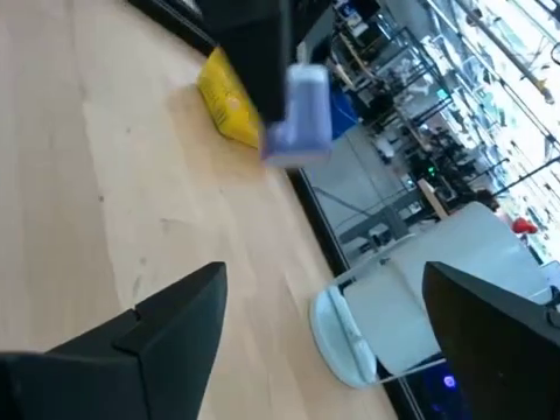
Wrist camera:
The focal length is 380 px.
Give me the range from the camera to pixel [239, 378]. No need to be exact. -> Pixel [239, 378] lies at roughly 264 millimetres from the camera.
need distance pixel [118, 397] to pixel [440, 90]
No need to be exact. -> The direct distance between pixel [118, 397] and pixel [440, 90] works out to 5136 millimetres.
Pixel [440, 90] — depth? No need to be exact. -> From the viewpoint of this photo, pixel [440, 90] is 4559 millimetres away.
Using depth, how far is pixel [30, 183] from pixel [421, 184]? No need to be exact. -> The vector from pixel [30, 183] to pixel [421, 184] has a length of 2590 millimetres.
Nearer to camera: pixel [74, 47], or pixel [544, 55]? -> In the comparison between pixel [74, 47] and pixel [544, 55], the closer to the camera is pixel [74, 47].
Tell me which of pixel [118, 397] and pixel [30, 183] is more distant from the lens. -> Looking at pixel [118, 397] and pixel [30, 183], the one further back is pixel [30, 183].
